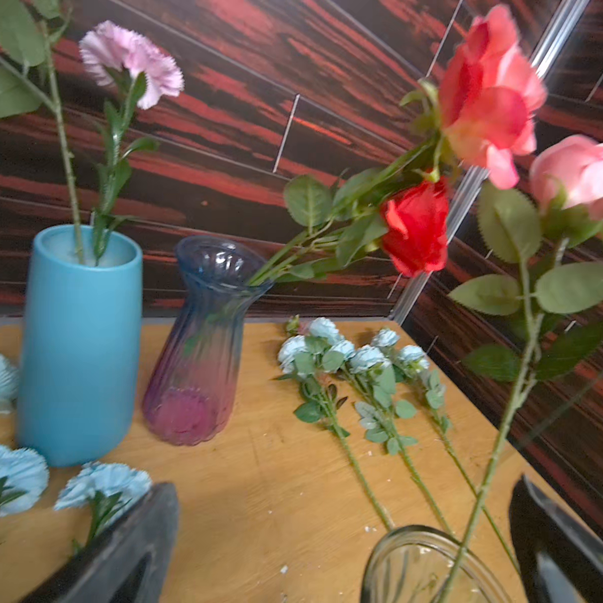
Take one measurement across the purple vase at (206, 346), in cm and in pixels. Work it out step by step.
True size ~ 22.9 cm
Edge pixels: (185, 445), (229, 240)
Apparent size = sqrt((229 - 185)**2 + (445 - 240)**2) = 210 px
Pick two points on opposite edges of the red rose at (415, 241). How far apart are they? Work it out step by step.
True size ~ 6.0 cm
Edge pixels: (415, 187), (415, 276)
Apparent size = 276 - 187 = 89 px
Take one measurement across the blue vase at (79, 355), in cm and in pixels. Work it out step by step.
True size ~ 21.5 cm
Edge pixels: (71, 464), (90, 228)
Apparent size = sqrt((90 - 71)**2 + (464 - 228)**2) = 237 px
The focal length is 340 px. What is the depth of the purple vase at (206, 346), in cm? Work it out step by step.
Depth = focal length * true size / apparent size = 340 * 22.9 / 210 = 37.1 cm
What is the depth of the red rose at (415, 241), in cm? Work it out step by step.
Depth = focal length * true size / apparent size = 340 * 6.0 / 89 = 22.9 cm
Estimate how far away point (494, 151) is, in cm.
18.6
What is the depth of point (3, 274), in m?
0.42
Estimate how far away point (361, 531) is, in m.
0.41
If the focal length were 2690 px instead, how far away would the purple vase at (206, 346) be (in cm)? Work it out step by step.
Depth = focal length * true size / apparent size = 2690 * 22.9 / 210 = 293.3 cm
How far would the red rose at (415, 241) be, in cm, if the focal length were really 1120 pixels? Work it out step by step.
Depth = focal length * true size / apparent size = 1120 * 6.0 / 89 = 75.5 cm
